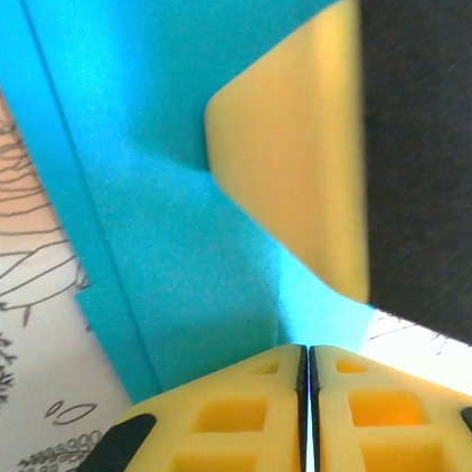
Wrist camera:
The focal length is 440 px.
- Is the paper at (163, 159) on the left or right of the gripper as seen in the photo?
- left
- Looking at this wrist-camera photo, should the end effector go up or down to be pointed right at the paper at (163, 159)?
- up
- How far away from the viewer does the paper at (163, 159) sit, in cm?
- 7.5 centimetres
